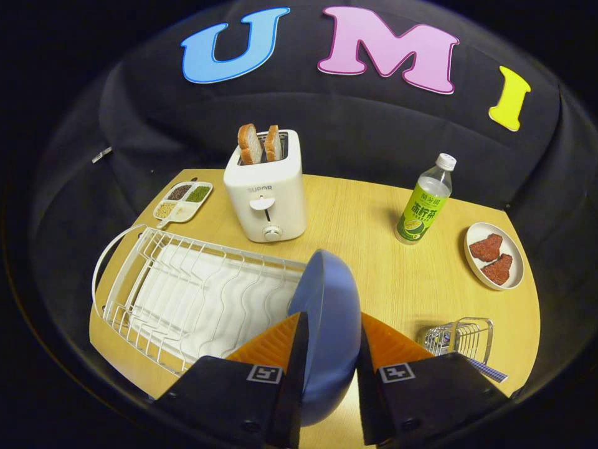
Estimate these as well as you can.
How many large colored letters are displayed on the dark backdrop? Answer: Three letters
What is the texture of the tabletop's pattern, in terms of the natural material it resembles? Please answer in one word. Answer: Wood
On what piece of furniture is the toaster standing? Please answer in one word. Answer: Table
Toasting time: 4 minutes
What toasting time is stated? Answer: The stated toasting time is 4 minutes.
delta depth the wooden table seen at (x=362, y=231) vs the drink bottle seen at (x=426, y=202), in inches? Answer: 4.6
